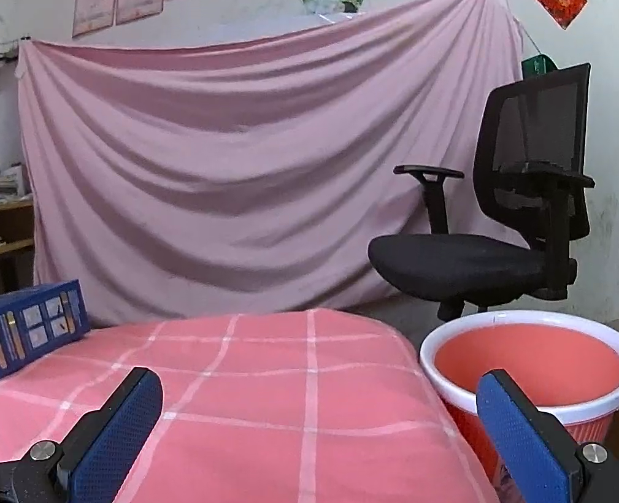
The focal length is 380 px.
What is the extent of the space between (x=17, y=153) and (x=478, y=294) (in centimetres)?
161.3

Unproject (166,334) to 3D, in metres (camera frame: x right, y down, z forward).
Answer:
(-0.188, 0.107, 0.463)

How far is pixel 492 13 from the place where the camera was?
110.7 centimetres

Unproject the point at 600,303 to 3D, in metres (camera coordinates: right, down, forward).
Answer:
(1.385, 0.239, 1.389)

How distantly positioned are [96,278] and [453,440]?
1.240 meters

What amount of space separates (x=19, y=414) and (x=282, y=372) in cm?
25.5

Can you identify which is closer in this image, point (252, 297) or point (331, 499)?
point (331, 499)

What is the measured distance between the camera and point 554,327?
0.452 m

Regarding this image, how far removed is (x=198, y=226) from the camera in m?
1.184

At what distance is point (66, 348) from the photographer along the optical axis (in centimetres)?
38.7

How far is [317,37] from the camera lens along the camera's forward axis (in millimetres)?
1127

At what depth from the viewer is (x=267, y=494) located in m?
0.175

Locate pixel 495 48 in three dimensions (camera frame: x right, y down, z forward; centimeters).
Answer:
(68.5, -75.7, 112.8)

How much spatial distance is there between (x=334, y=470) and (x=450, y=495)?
0.232 feet

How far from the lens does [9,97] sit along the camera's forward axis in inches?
43.94

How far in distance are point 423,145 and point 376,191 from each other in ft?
0.755

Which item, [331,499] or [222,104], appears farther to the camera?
[222,104]

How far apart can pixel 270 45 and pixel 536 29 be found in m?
1.108

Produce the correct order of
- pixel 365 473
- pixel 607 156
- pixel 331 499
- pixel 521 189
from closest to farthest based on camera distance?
1. pixel 331 499
2. pixel 365 473
3. pixel 521 189
4. pixel 607 156

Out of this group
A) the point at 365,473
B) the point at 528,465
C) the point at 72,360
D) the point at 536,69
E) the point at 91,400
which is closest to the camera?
the point at 528,465

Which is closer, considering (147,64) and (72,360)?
(72,360)

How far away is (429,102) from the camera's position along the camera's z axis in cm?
118.2

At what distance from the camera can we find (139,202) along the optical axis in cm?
114.9
